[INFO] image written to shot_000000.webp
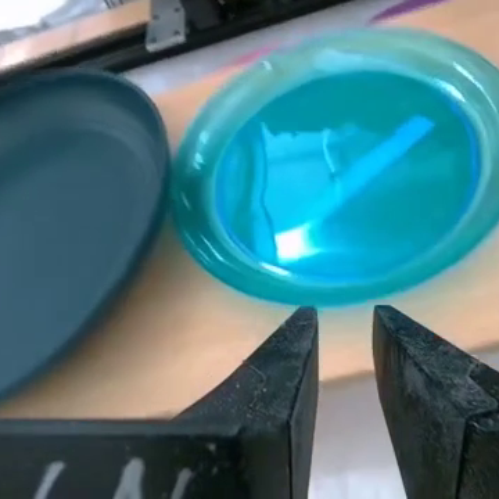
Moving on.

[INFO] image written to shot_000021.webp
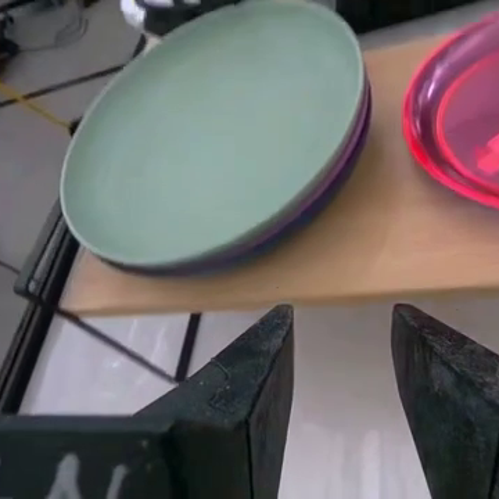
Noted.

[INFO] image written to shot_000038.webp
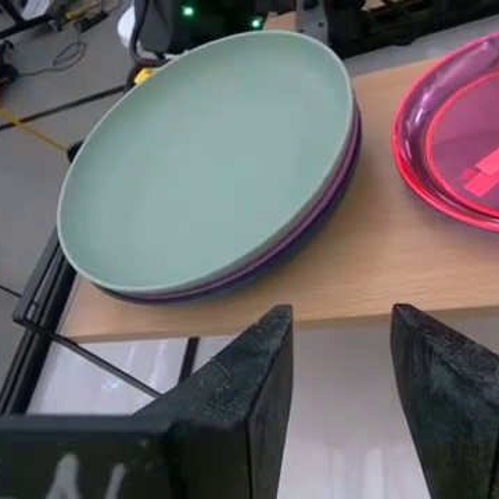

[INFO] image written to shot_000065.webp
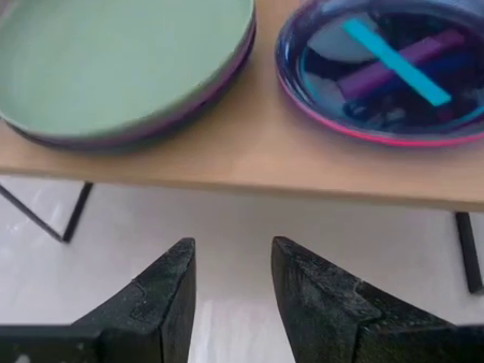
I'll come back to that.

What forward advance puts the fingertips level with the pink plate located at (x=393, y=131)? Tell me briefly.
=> Approx. 108 millimeters.
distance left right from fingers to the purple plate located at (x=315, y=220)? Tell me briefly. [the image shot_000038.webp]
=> Just about 5 millimeters to the left.
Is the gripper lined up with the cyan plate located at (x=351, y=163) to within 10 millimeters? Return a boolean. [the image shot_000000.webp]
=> False
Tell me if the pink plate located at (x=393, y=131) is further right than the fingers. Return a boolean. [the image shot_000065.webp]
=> True
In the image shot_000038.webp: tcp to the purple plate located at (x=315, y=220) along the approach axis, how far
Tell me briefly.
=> 132 millimeters more.
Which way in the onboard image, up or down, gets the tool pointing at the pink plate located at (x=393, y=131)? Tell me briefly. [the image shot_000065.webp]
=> Up.
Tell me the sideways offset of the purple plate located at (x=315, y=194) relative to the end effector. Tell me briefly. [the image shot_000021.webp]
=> Around 5 millimeters to the left.
